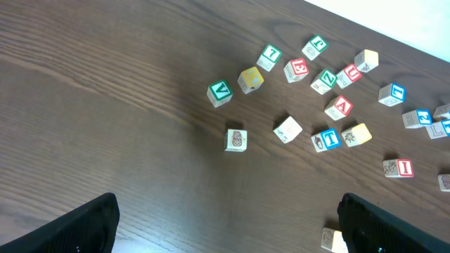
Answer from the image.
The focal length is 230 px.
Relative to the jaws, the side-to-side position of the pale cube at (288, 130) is 3.9 in right.
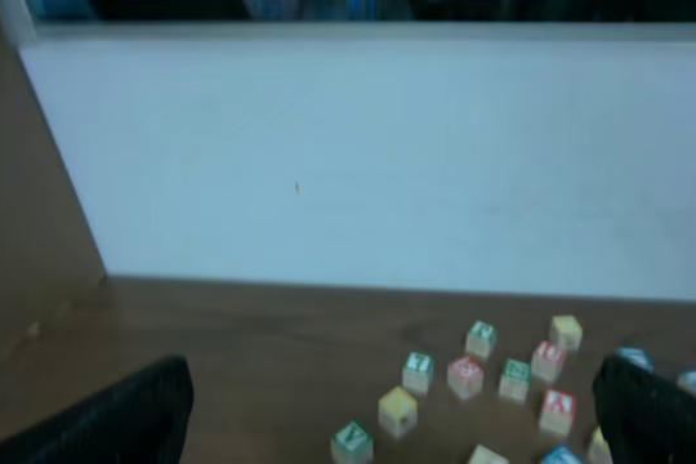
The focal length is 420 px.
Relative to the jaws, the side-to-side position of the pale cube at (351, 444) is 1.5 in left.
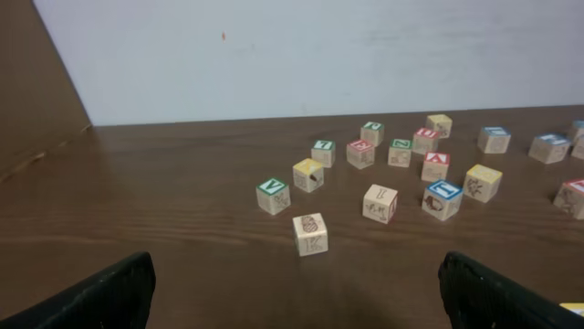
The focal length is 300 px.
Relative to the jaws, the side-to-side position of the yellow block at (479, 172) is 8.8 in right.
